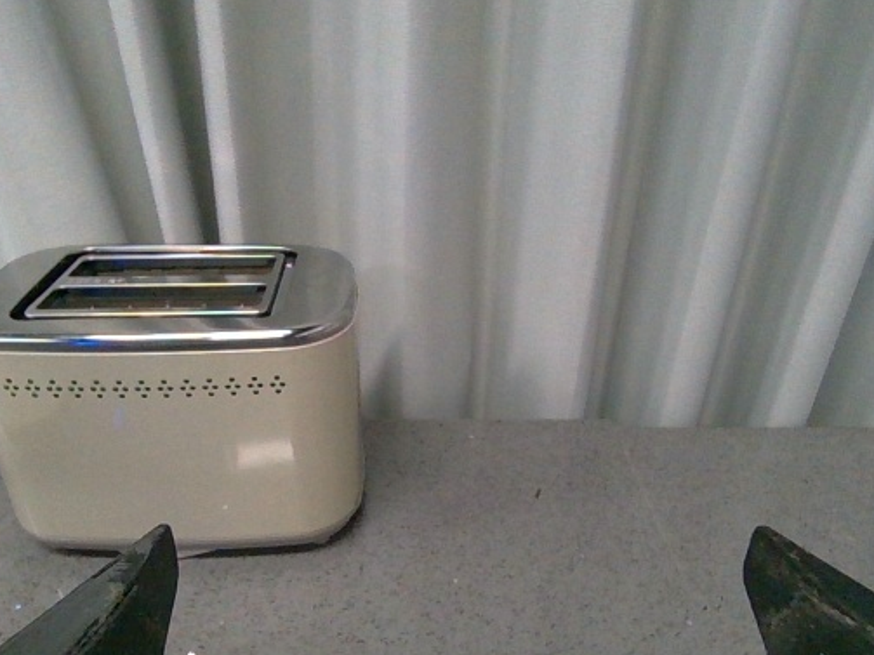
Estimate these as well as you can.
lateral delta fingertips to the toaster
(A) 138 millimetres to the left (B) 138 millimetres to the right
A
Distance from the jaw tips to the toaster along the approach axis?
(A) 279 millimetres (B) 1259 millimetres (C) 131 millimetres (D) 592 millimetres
A
